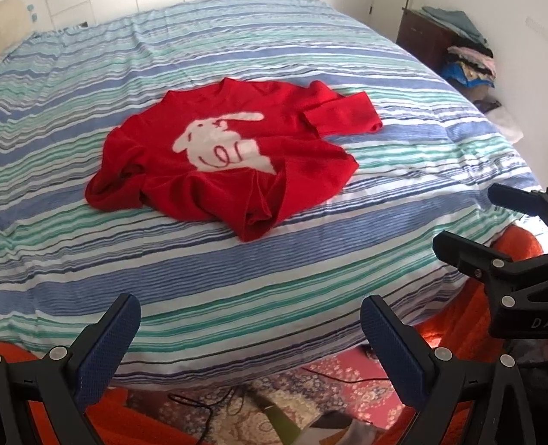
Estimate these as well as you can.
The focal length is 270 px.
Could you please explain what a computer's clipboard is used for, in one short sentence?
It temporarily holds copied or cut data so that it can be pasted elsewhere.
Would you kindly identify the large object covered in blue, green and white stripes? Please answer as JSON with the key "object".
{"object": "bed"}
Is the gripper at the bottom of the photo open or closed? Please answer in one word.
Open
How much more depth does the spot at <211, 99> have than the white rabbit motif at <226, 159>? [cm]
9 cm
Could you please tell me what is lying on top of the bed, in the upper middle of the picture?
It is a red sweater with a white animal design on it.
